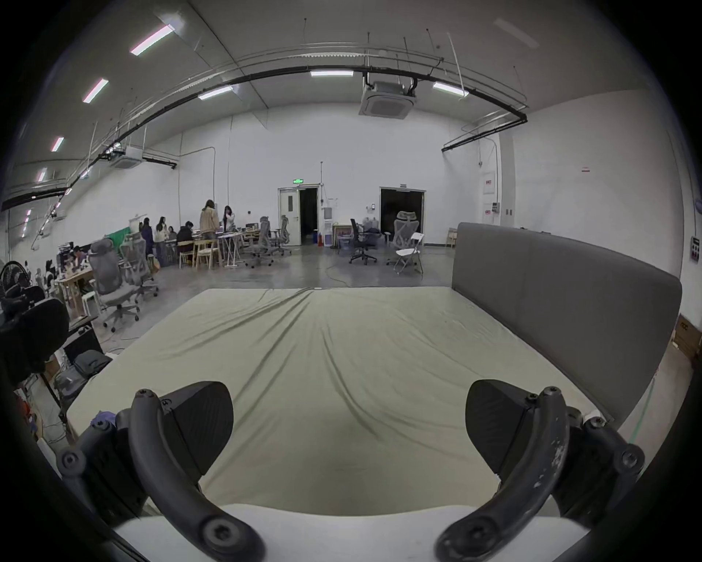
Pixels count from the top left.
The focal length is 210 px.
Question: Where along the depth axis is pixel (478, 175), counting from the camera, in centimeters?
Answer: 638.6 cm

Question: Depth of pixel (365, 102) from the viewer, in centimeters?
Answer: 294.5 cm

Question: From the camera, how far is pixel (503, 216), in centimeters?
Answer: 570.4 cm

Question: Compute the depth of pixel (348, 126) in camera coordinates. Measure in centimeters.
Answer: 576.3 cm

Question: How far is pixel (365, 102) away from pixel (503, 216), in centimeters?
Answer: 579.8 cm

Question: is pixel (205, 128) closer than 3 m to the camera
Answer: No

